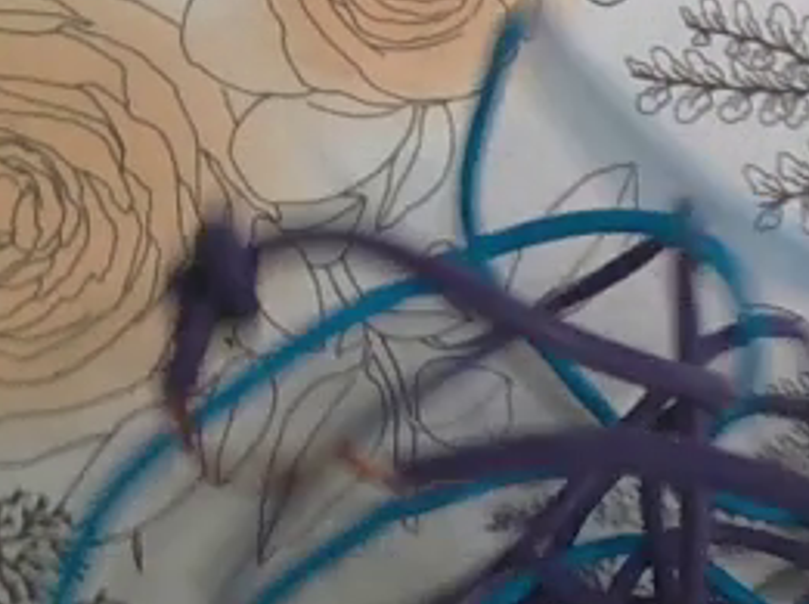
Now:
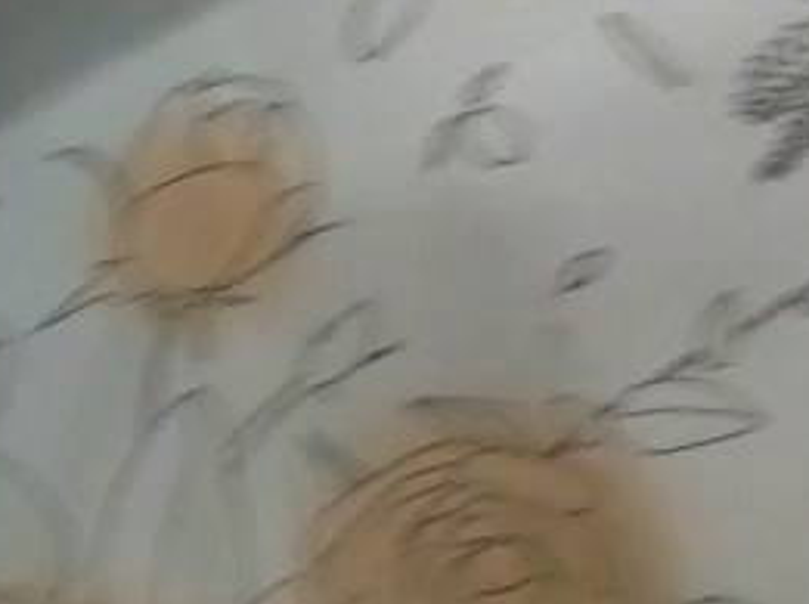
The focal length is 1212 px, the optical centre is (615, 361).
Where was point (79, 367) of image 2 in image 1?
out of view
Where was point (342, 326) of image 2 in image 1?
out of view
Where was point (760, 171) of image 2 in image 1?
out of view
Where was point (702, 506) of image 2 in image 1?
out of view
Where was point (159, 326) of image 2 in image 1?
out of view
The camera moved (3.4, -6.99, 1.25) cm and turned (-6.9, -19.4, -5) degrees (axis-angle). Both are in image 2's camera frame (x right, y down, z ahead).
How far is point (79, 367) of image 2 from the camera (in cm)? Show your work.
Match in image 1: out of view, so can't triangulate
Depth ~ 9.9 cm
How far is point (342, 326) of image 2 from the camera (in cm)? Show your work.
Match in image 1: out of view, so can't triangulate
Depth ~ 9.9 cm
